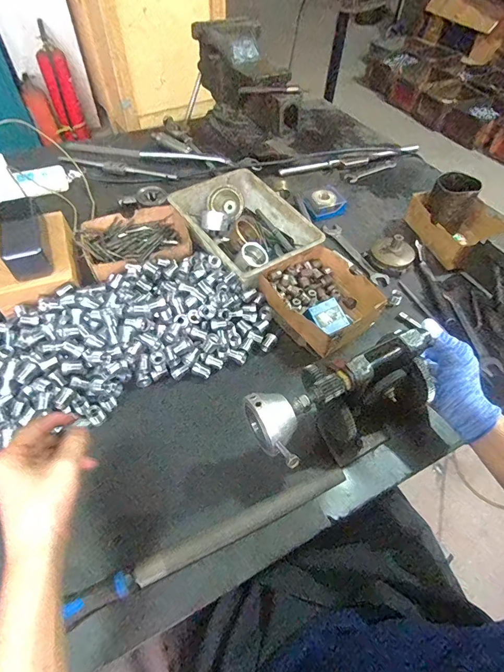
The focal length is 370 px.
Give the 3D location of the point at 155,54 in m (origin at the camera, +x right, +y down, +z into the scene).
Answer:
(-0.461, -1.349, 1.753)

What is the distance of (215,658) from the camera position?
0.418 metres

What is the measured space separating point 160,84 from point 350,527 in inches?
83.81

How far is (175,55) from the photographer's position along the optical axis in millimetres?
1802

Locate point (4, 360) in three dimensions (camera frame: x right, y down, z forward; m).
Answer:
(-0.317, 0.031, 0.469)

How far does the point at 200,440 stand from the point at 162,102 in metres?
2.011

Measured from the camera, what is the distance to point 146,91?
1.848m

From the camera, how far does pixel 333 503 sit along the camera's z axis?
427 millimetres

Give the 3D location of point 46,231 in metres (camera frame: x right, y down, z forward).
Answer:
(-0.327, -0.166, 0.581)

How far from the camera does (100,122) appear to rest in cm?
210.5

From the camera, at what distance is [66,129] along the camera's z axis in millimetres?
1958

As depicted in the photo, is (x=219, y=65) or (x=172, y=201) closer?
(x=172, y=201)

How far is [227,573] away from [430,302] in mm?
507

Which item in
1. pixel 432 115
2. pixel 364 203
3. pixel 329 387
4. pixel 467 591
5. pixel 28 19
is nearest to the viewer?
pixel 329 387

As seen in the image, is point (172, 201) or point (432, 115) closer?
point (172, 201)

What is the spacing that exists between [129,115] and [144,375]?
1.886 m

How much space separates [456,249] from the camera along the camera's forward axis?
638mm

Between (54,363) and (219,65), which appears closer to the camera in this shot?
(54,363)

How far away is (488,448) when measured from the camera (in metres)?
0.418

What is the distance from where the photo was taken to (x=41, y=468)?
0.302m

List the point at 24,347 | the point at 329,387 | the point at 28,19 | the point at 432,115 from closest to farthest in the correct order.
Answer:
the point at 329,387, the point at 24,347, the point at 28,19, the point at 432,115

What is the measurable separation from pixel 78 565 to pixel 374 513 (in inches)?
14.70

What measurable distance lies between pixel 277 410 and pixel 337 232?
521 millimetres
